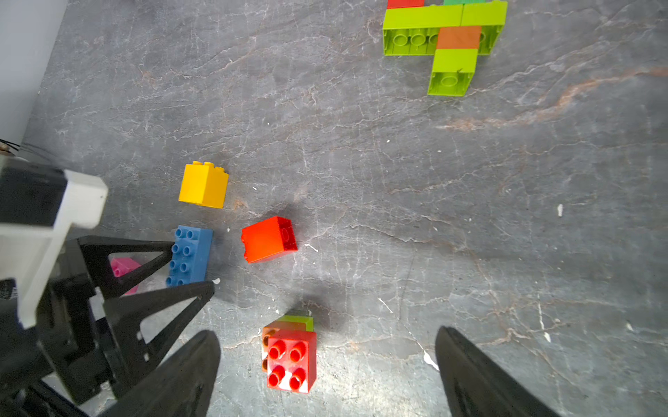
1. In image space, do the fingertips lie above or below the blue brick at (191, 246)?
Below
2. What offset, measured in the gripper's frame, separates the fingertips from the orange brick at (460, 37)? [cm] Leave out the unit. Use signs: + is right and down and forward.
(+11, -12, +17)
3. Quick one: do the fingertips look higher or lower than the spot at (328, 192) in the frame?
Lower
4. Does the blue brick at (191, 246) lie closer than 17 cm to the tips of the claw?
Nope
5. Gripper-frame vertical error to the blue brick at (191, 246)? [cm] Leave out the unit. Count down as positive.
+6
